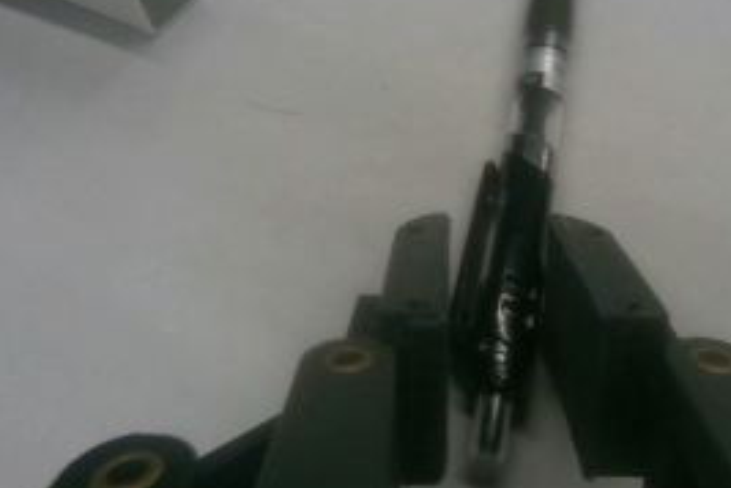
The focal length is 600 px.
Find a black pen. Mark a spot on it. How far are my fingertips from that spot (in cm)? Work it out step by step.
Where the fingertips would meet: pixel (492, 257), depth ≈ 11.2 cm
Black pen: pixel (496, 305), depth ≈ 8.8 cm
Forward = object depth − fingertip depth = 8.8 − 11.2 = -2.4 cm
Right of the fingertips ≈ -0.1 cm
Down from the fingertips ≈ 0.6 cm
Total distance = √(forward² + right² + down²) = √((-2.4)² + (-0.1)² + 0.6²) = 2.5 cm
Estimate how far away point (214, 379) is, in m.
0.105
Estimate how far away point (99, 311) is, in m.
0.112
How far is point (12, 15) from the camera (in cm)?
15.4
